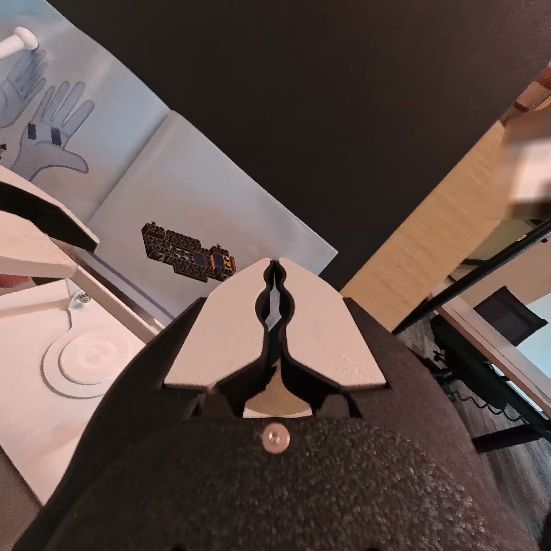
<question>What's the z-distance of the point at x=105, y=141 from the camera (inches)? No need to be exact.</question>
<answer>6 in.</answer>
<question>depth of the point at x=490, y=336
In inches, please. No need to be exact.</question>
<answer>57 in.</answer>
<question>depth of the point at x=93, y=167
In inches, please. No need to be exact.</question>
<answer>6 in.</answer>
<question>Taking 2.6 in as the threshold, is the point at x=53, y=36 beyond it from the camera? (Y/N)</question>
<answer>Y.</answer>
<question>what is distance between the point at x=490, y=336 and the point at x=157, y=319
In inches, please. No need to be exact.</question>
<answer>77 in.</answer>
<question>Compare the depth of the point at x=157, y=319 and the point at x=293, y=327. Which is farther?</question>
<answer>The point at x=157, y=319.</answer>
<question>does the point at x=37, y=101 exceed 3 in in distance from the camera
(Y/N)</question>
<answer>Y.</answer>
